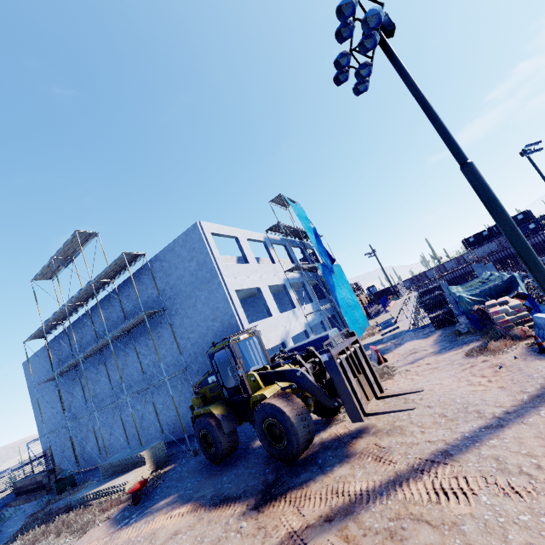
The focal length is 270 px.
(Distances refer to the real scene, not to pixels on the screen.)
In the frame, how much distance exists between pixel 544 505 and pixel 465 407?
3581 mm

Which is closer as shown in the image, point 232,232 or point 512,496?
point 512,496

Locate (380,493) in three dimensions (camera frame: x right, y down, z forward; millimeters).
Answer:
(2170, 4451, 5488)

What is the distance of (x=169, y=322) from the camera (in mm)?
17109

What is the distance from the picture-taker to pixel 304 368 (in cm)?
889

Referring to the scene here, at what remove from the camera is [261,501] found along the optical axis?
7.10 metres

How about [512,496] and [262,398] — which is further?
[262,398]

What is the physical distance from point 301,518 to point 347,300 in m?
23.7

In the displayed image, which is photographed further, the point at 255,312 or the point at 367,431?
the point at 255,312

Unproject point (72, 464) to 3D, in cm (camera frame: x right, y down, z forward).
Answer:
(-1779, 1711, 2428)

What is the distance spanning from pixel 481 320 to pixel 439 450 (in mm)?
10488

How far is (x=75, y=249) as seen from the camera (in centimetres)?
2152

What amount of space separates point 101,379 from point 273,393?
63.1 feet

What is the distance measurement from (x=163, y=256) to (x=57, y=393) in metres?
19.1

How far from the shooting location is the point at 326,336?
44.0ft

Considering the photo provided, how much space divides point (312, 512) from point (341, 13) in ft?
42.2

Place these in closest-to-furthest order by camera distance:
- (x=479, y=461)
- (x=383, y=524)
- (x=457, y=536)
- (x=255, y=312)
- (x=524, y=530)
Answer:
1. (x=524, y=530)
2. (x=457, y=536)
3. (x=383, y=524)
4. (x=479, y=461)
5. (x=255, y=312)

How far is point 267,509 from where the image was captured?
263 inches

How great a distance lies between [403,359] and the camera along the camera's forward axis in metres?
13.6

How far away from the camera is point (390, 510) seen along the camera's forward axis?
16.3 ft

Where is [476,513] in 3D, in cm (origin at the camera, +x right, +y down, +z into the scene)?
(315, 373, 421)

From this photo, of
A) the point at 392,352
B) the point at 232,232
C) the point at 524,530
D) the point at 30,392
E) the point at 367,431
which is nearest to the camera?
the point at 524,530

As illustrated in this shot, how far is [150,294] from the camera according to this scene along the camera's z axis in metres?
18.8
